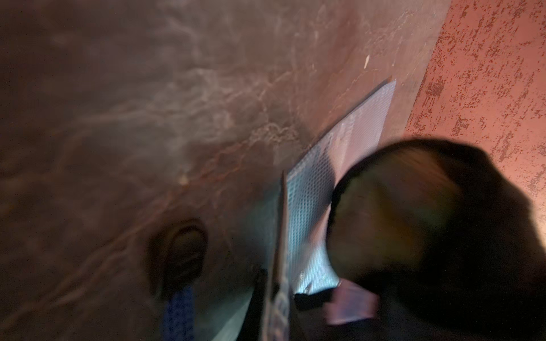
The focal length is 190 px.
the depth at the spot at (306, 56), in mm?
Relative to the camera, the spot at (306, 56) sits at a depth of 66 mm.
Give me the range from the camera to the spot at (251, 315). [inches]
The spot at (251, 315) lies at roughly 2.6 in from the camera.
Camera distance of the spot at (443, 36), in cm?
The z-distance from the camera to the spot at (443, 36) is 43.0 cm.
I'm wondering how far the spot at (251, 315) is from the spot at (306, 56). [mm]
From the spot at (306, 56) to the spot at (251, 315) it is 87 mm.
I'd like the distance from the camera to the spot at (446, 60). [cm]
The distance between the lens and the spot at (446, 60) is 43.8 cm.
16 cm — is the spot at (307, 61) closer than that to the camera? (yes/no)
yes
